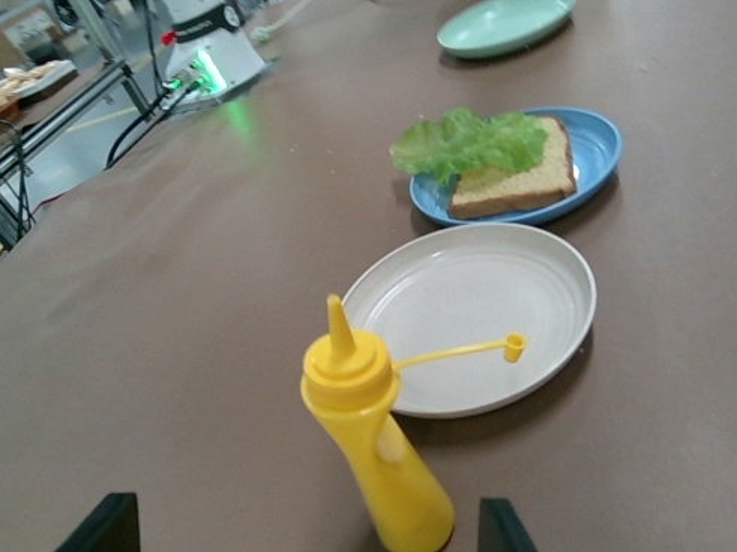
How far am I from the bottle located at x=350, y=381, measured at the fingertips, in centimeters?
Approx. 8.0 cm.
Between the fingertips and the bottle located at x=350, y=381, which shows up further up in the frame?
The bottle located at x=350, y=381.
